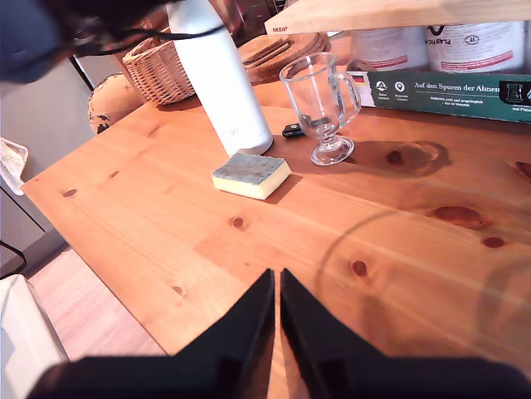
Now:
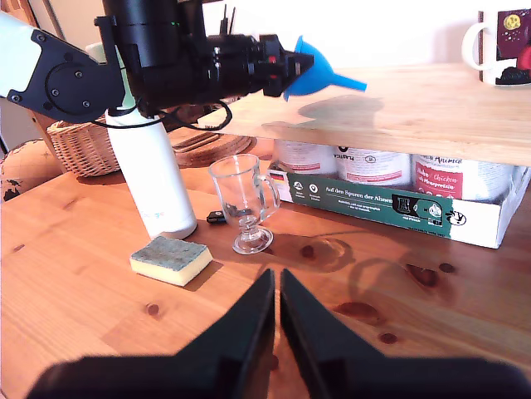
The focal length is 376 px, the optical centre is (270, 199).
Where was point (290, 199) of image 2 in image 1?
[373, 104]
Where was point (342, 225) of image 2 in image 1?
[435, 126]
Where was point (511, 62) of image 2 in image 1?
out of view
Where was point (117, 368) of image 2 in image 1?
on the gripper
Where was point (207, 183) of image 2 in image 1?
[281, 97]
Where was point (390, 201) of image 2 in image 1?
[496, 90]
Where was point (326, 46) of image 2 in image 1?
out of view
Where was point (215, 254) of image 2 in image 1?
[293, 168]
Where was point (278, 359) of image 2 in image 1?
[365, 264]
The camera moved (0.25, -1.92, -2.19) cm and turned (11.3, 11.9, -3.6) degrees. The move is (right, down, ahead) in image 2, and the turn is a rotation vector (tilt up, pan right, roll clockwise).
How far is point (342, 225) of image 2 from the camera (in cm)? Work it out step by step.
Match in image 1: (435, 126)
Lens distortion: small
With the camera's turn undone = (435, 126) rotated by (-11.3, -11.9, 3.6) degrees = (348, 211)
Parallax in y = 211 − 225 = -14 px
Pixels from centre = 211 − 199 = 12 px
Depth = (focal length × move down − pixels from centre × move ahead) / parallax = (376 × (-1.92) − 12 × (-2.19)) / (-14) = (-721.92 − (-26.28)) / (-14) = -695.64 / (-14) = 49.7 cm
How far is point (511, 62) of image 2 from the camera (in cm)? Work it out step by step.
Match in image 1: out of view, so can't triangulate
Depth by eye ≈ 40.8 cm
